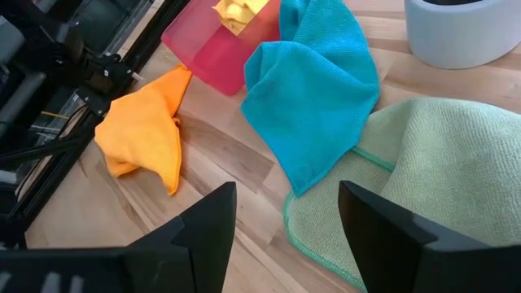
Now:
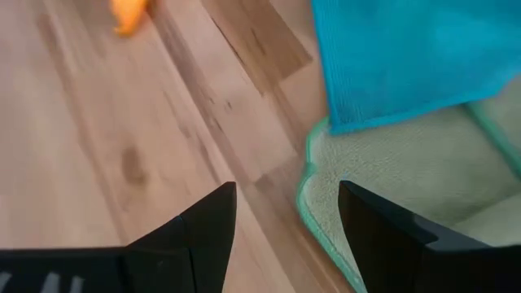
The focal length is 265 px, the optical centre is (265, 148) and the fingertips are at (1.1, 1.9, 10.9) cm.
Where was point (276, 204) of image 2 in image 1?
[285, 251]
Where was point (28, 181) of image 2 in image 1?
out of view
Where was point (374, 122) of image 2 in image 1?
[315, 180]
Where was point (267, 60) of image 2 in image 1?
[253, 174]
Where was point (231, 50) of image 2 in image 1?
[233, 177]
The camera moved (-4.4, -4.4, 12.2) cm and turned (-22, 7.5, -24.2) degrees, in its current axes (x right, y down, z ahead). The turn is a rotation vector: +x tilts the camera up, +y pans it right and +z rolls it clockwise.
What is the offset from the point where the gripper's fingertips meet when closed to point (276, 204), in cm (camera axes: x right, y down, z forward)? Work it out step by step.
Match in image 1: (285, 251)
Lens distortion: small
Without the rotation = (285, 251) rotated by (22, -7.5, 24.2) degrees = (230, 140)
Shift in y = 140 − 204 = -64 px
Pixels from centre = 140 − 148 = -8 px
Depth = (focal length × move down − pixels from centre × move ahead) / shift = (265 × (-4.4) − (-8) × 12.2) / (-64) = (-1166 − (-97.6)) / (-64) = -1068.4 / (-64) = 16.7 cm
Right of the camera = (x − centre x) × depth / focal length = (276 − 265) × 16.7 / 265 = 0.7 cm
Down from the camera = (y − centre y) × depth / focal length = (204 − 148) × 16.7 / 265 = 3.5 cm
Offset = (right, down, depth) − fingertips = (0.7, 3.5, 16.7) − (1.1, 1.9, 10.9) = (-0.4, 1.6, 5.8) cm
Between the fingers? no
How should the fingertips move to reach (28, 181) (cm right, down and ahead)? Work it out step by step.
Match in image 1: out of view, so can't triangulate
Depth by eye ≈ 21.6 cm
Right of the camera ≈ -19.6 cm
Down from the camera ≈ 2.8 cm
Offset = (right, down, depth) − fingertips = (-19.6, 2.8, 21.6) − (1.1, 1.9, 10.9) = (-20.7, 0.9, 10.7) cm
Between the fingers? no
